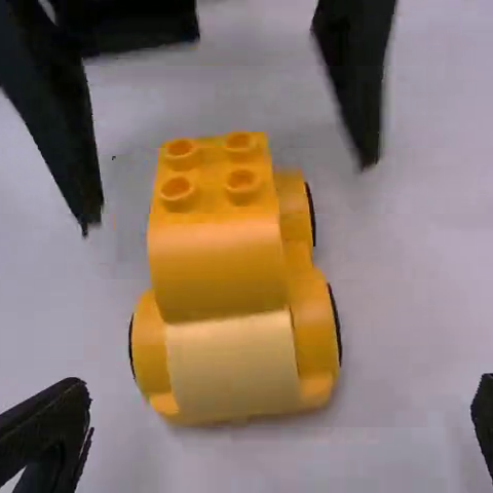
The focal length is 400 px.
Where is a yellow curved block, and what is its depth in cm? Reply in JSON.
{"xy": [233, 339], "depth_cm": 10.1}
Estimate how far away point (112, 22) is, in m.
0.150
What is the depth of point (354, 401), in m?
0.126
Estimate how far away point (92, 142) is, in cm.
14.3
